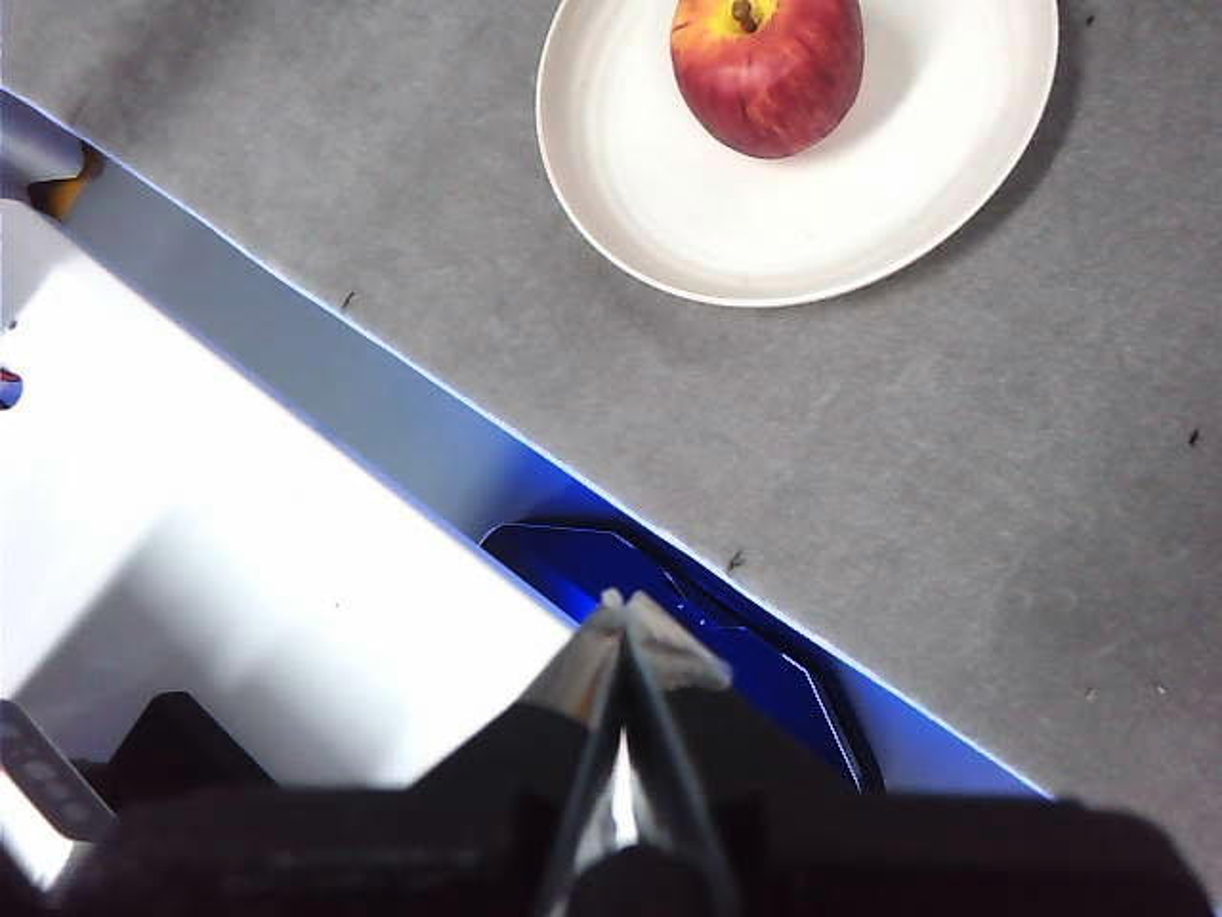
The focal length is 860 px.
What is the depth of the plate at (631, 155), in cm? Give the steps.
Real span ≈ 18.7 cm
Opposite edges: (543, 153), (1020, 153)
Span in the image = 1020 − 543 = 477 px
Distance = focal length × real span ÷ span in the image = 860 × 18.7 ÷ 477 = 33.7 cm
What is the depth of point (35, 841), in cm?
30.7
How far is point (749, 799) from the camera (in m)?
0.07
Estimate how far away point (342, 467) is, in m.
0.39
